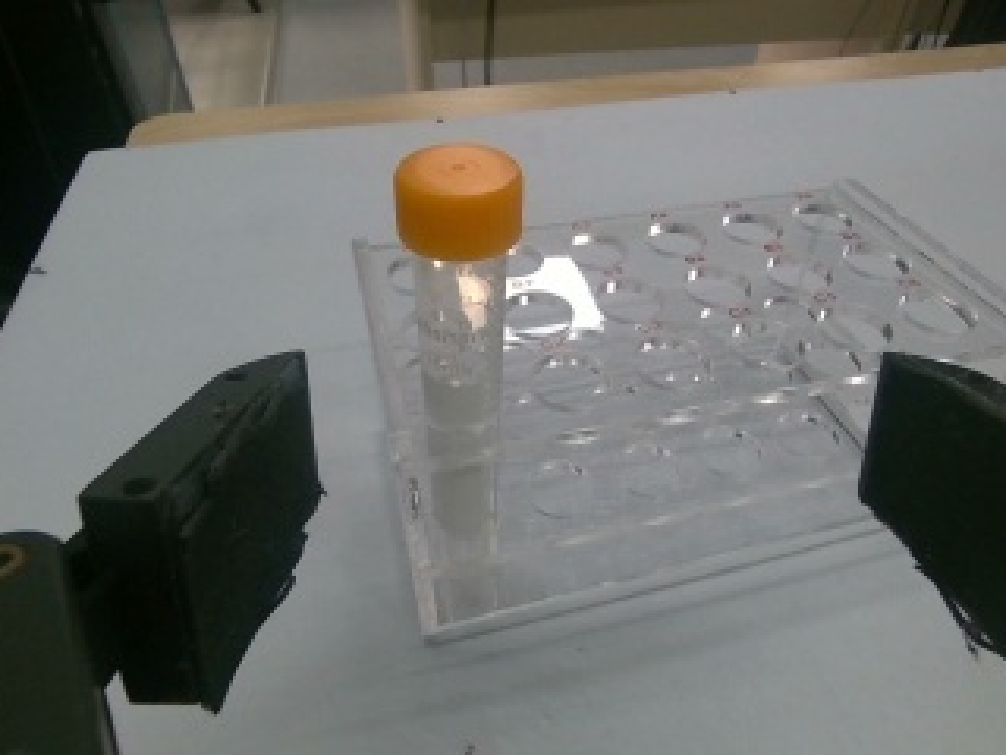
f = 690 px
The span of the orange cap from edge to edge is 1.9cm.
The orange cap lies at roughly 10.6cm from the camera.
